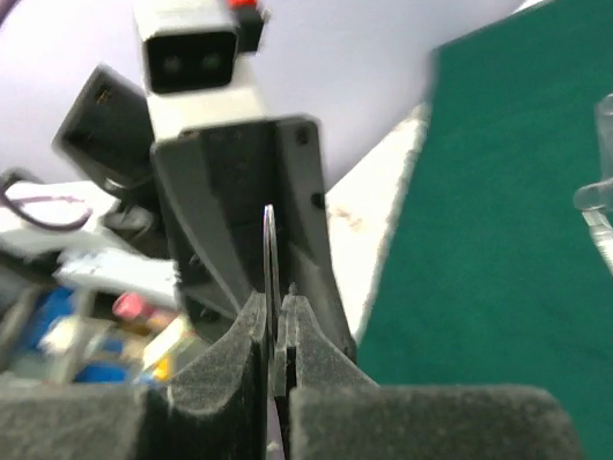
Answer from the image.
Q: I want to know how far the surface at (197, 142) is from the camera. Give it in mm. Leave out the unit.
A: 208
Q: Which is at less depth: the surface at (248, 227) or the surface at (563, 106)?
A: surface at (248, 227)
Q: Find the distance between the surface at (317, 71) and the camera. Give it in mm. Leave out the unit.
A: 674
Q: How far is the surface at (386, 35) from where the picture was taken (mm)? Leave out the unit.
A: 658
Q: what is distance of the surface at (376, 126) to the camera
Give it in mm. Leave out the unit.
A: 742
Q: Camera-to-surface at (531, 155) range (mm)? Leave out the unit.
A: 478
